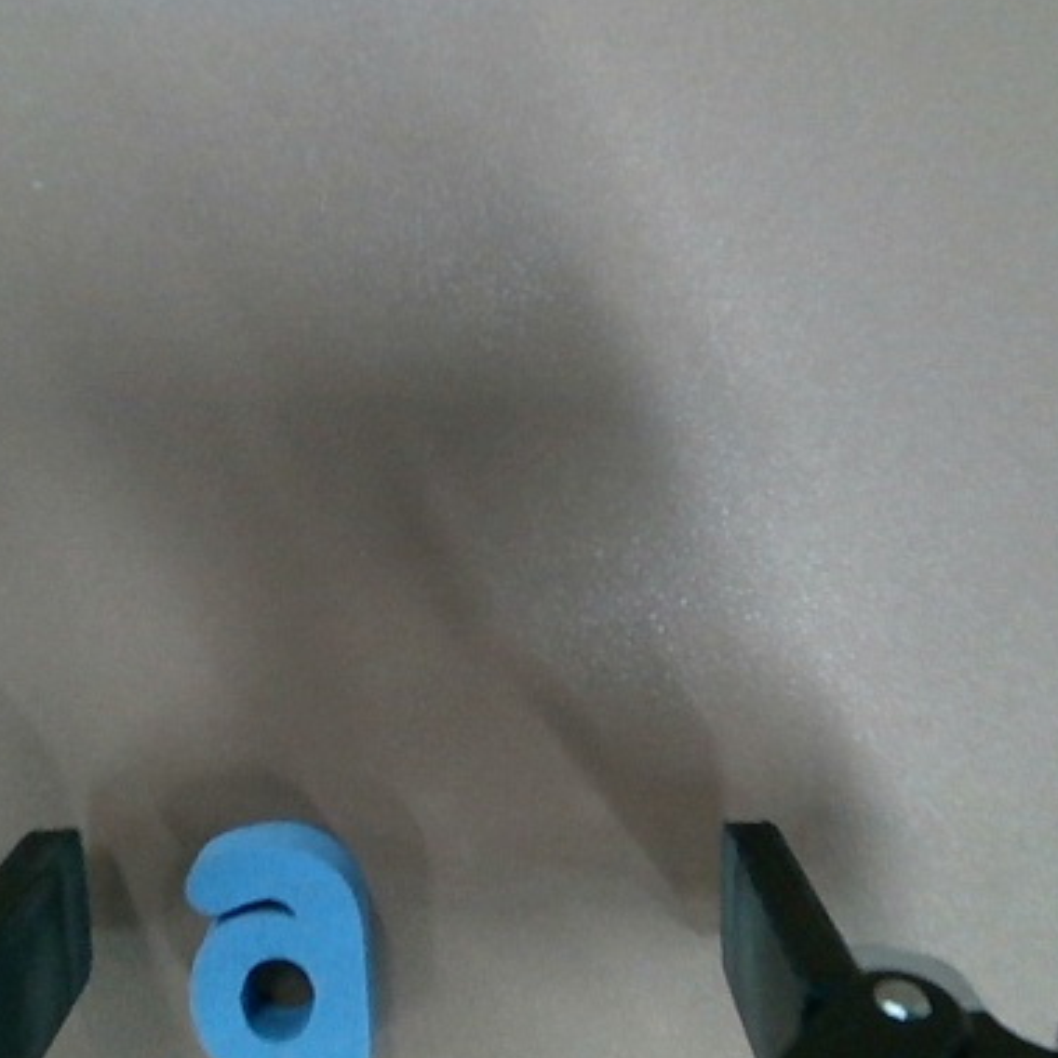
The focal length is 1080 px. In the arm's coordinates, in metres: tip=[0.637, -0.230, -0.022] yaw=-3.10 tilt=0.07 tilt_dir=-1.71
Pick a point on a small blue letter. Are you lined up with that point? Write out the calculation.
Small blue letter: pixel (283, 970)
Where the gripper would land: (407, 844)
Offset right in the image ~ -0.016 m
Offset up in the image ~ -0.010 m
Image right, in the arm's axes = (cos(yaw), sin(yaw)) = (cos(-3.10), sin(-3.10)) = (-0.999, -0.042)
Image up, in the arm's axes = (-sin(yaw), cos(yaw)) = (0.042, -0.999)
Move = offset right * image right + offset up * image up = -0.016 * (-0.999, -0.042) + (-0.010) * (0.042, -0.999) = (0.016, 0.011) m
Goal = tip + move = (0.637, -0.230) + (0.016, 0.011) = (0.653, -0.219) m
Length of the move = sqrt(0.016**2 + 0.011**2) = 0.019 m
Lined up (within 0.02 m)? 0.019 < 0.02, so yes
